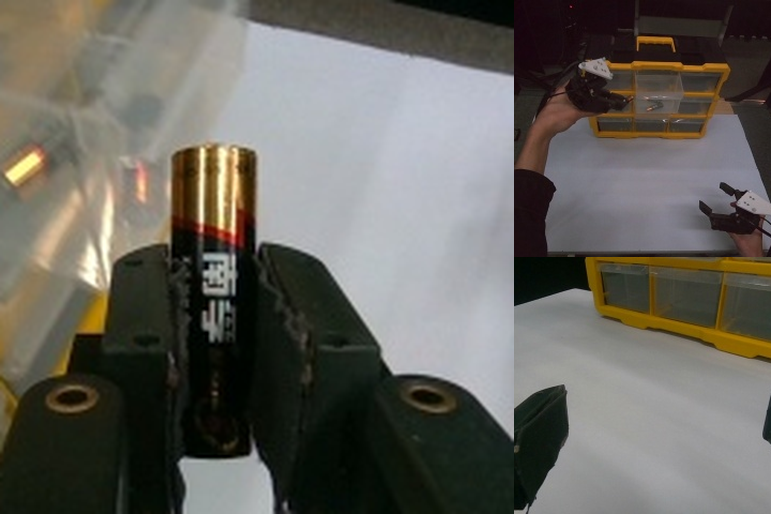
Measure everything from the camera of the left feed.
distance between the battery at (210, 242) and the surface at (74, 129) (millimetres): 54
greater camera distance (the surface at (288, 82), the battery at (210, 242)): surface at (288, 82)
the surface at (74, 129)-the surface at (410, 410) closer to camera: surface at (410, 410)
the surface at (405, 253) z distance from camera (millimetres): 468
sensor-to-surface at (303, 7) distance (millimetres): 1450
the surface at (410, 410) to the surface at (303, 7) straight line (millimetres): 1494
